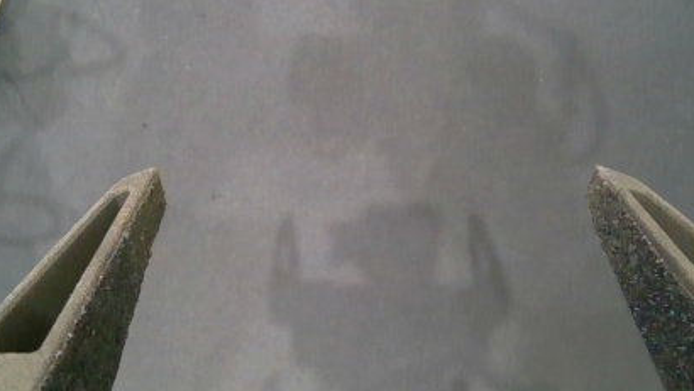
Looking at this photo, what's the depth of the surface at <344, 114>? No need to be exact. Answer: I'd estimate 0.31 meters.
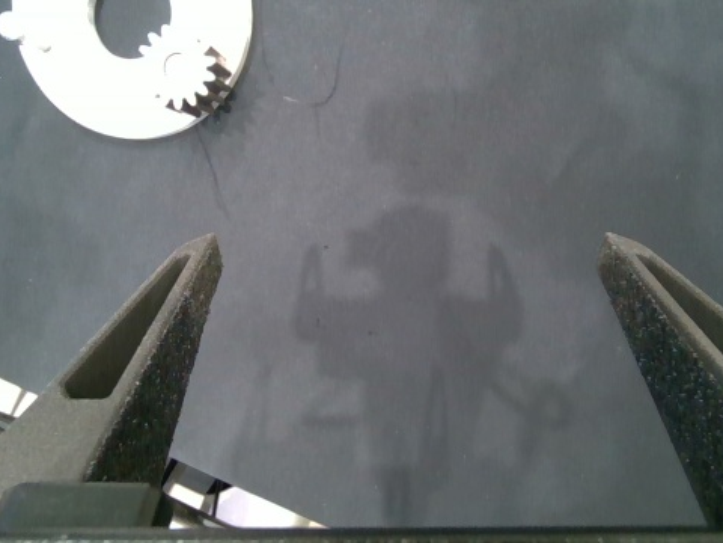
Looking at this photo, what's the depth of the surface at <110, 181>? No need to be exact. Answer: I'd estimate 0.29 meters.
